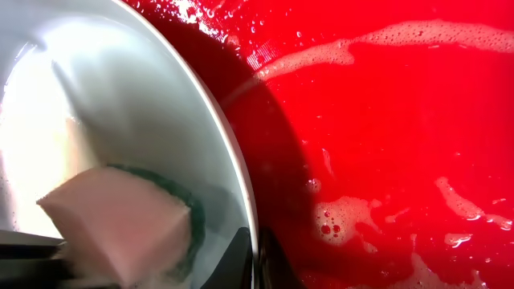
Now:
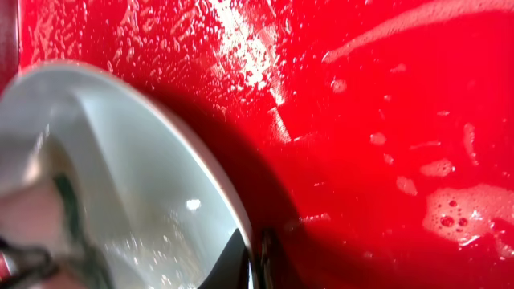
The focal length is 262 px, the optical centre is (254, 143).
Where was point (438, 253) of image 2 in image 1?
[325, 256]
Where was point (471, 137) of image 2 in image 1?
[327, 160]
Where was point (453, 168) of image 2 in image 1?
[321, 186]
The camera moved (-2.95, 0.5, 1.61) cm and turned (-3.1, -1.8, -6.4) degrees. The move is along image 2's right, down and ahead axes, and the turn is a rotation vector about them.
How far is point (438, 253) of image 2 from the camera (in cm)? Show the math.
Match in image 1: (325, 256)
Lens distortion: small
Corrected for the turn = (325, 256) rotated by (3.1, 1.8, 6.4) degrees = (320, 248)
Disparity in x = 320 - 438 = -118 px
Pixels from centre = 320 - 254 = 66 px
Depth = (focal length * move right - pixels from centre * move ahead) / disparity = (262 * (-2.95) - 66 * 1.61) / (-118) = (-772.9 - 106.26) / (-118) = -879.16 / (-118) = 7.5 cm
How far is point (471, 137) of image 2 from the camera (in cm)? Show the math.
Match in image 1: (327, 160)
Lens distortion: small
Corrected for the turn = (327, 160) rotated by (3.1, 1.8, 6.4) degrees = (334, 154)
Disparity in x = 334 - 471 = -137 px
Pixels from centre = 334 - 254 = 80 px
Depth = (focal length * move right - pixels from centre * move ahead) / disparity = (262 * (-2.95) - 80 * 1.61) / (-137) = (-772.9 - 128.8) / (-137) = -901.7 / (-137) = 6.6 cm
